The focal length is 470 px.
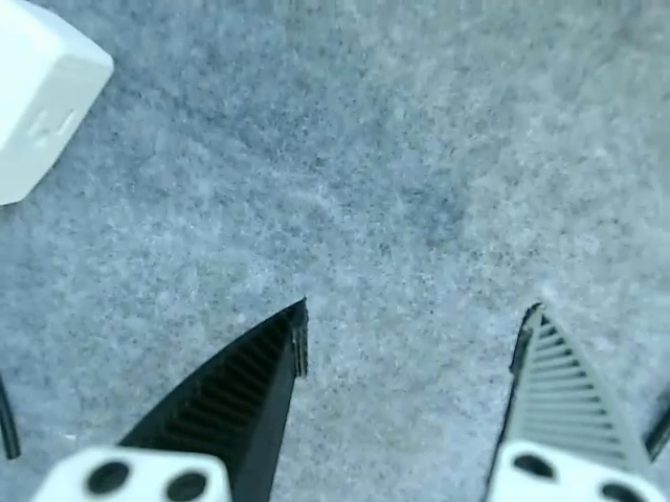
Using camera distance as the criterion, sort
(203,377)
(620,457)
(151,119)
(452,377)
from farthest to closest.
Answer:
(452,377)
(151,119)
(203,377)
(620,457)

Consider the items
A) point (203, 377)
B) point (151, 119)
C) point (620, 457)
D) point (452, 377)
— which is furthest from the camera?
point (452, 377)

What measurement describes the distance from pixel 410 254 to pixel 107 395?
0.10m

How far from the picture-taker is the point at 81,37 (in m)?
0.12

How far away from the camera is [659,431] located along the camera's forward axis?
155mm

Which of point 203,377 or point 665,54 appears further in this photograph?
point 665,54

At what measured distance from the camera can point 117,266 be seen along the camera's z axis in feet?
0.45

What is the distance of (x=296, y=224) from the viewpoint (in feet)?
0.45

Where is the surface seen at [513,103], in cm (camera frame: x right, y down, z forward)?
(4.9, -4.1, 13.1)

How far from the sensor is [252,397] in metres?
0.10

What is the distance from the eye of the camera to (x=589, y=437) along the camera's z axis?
0.264ft

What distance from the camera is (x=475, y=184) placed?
0.445ft

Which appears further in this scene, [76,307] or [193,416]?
[76,307]

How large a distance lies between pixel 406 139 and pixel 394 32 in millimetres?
28

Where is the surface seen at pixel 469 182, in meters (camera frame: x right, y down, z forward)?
(0.038, -0.020, 0.135)

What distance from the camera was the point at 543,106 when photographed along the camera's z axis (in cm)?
13.2

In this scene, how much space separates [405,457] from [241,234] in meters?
0.09

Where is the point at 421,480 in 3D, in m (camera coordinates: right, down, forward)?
(0.028, 0.075, 0.156)

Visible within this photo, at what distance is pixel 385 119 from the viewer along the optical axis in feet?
0.43

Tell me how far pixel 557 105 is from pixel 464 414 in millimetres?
97

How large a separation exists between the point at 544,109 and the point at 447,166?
0.101 ft

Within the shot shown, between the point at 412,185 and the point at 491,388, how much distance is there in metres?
0.07

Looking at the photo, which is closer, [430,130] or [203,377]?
[203,377]
